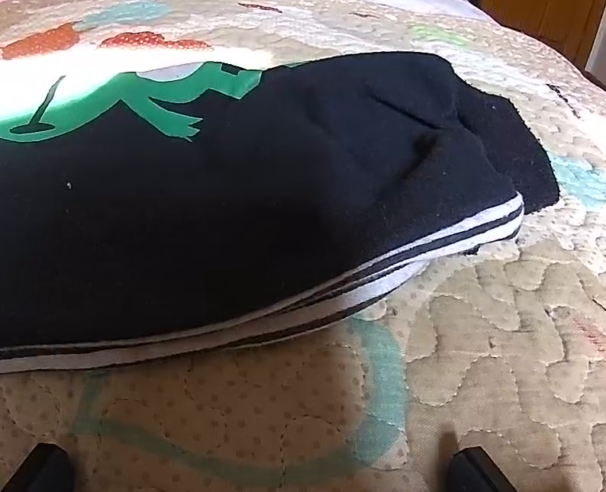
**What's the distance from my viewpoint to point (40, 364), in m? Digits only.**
0.106

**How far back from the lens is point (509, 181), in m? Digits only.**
0.143

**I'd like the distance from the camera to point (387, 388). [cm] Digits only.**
12.0

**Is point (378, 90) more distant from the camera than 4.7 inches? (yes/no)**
Yes.

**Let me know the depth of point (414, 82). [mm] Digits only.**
172

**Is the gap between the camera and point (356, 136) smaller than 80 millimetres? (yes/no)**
No.

